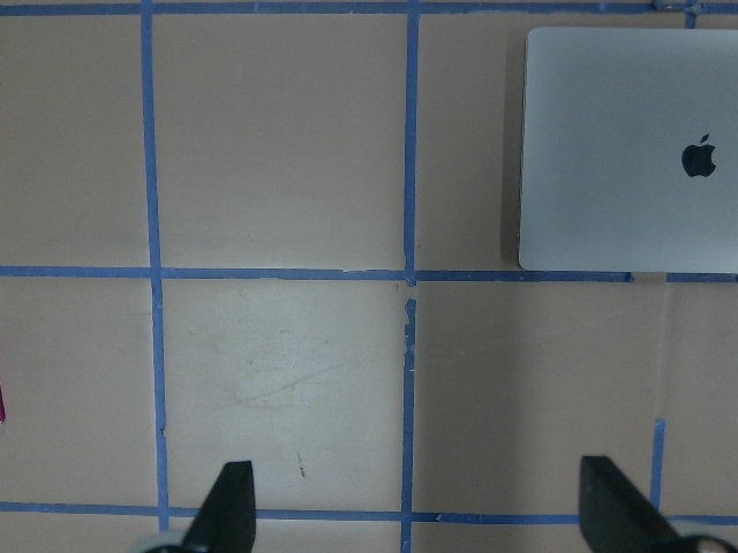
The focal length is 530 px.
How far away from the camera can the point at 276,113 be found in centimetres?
48.6

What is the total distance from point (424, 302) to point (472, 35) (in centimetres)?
24.4

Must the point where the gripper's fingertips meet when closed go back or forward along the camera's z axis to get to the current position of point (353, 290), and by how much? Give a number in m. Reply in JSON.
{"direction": "forward", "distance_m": 0.342}

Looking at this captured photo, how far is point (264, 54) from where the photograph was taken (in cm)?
48.0

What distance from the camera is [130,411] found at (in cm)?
52.1

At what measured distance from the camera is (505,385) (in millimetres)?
508

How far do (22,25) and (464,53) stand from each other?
402 mm

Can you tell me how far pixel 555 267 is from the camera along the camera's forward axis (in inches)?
19.23

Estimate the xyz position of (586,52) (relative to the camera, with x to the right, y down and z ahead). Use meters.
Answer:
(0.186, -0.196, 0.467)

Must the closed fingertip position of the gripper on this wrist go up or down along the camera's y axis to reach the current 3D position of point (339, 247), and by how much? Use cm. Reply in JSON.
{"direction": "up", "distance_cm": 8.5}

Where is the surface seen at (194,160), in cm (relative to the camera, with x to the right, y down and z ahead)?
(-16.6, -10.6, 49.3)

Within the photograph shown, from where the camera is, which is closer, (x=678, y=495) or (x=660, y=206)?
(x=660, y=206)

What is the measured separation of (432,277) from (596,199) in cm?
16.2

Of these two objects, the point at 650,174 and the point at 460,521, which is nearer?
the point at 650,174

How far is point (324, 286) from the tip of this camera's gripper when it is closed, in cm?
35.1

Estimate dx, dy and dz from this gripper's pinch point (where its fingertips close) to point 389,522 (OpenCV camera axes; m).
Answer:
(0.003, 0.186, 0.366)

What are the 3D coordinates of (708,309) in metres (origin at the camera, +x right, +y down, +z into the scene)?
(0.311, 0.031, 0.495)

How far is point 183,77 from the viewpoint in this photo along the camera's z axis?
48.4cm

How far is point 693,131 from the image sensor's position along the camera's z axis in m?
0.472

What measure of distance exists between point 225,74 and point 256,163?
0.274 feet

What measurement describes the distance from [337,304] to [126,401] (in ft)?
0.750

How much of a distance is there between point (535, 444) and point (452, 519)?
0.363 feet

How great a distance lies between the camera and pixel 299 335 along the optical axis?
509 millimetres

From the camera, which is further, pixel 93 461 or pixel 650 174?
pixel 93 461

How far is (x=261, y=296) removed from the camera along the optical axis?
505 millimetres
